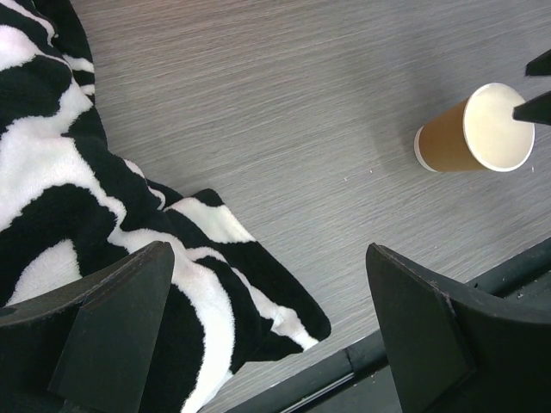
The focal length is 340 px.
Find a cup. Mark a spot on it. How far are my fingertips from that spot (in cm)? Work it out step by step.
Where the fingertips would meet: pixel (268, 249), depth ≈ 14.9 cm
Cup: pixel (477, 135), depth ≈ 32.2 cm
Ahead = object depth - fingertip depth = 32.2 - 14.9 = 17.3 cm
Right of the fingertips ≈ 19.7 cm
Down from the fingertips ≈ -8.8 cm
Straight-line distance = sqrt(ahead^2 + right^2 + down^2) = sqrt(17.3^2 + 19.7^2 + (-8.8)^2) = 27.7 cm
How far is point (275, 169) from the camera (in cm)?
36.2
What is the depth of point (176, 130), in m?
0.337
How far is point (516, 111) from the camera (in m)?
0.317
